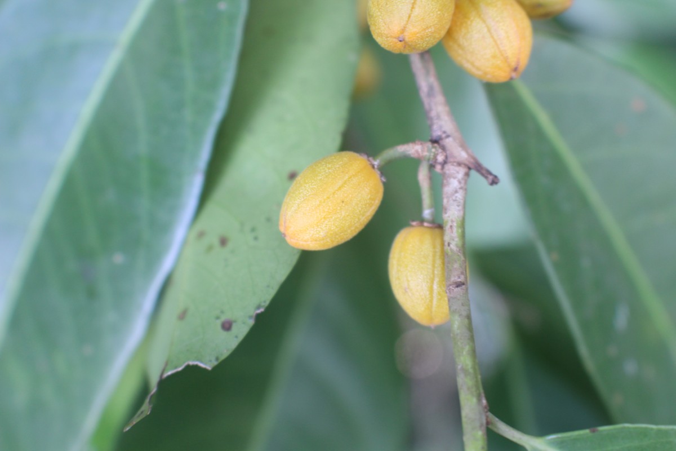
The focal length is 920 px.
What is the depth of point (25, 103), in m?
0.177
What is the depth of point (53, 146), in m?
0.178
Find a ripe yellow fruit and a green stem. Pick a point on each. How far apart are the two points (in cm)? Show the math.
Ripe yellow fruit: at (330, 202), depth ≈ 15.6 cm
Green stem: at (409, 153), depth ≈ 16.2 cm
Difference in the image plane ≈ 1.6 cm
Depth difference = 16.2 − 15.6 = 0.6 cm
Distance = √(difference in the image plane² + depth difference²) = √(1.6² + 0.6²) = 1.7 cm
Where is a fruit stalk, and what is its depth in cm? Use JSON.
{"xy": [426, 191], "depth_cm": 16.7}
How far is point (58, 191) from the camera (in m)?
0.177
